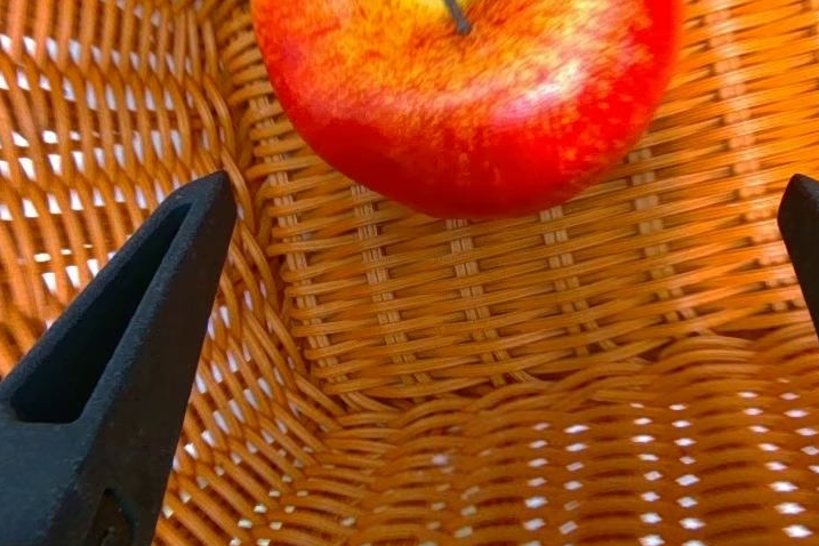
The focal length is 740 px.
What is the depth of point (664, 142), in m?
0.181
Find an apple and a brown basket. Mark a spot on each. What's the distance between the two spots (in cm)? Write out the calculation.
Apple: at (466, 11), depth ≈ 13.0 cm
Brown basket: at (518, 436), depth ≈ 17.1 cm
Gap in the image plane ≈ 8.7 cm
Depth gap = 17.1 − 13.0 = 4.1 cm
Distance = √(gap in the image plane² + depth gap²) = √(8.7² + 4.1²) = 9.6 cm
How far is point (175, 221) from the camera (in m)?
0.103
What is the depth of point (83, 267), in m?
0.161
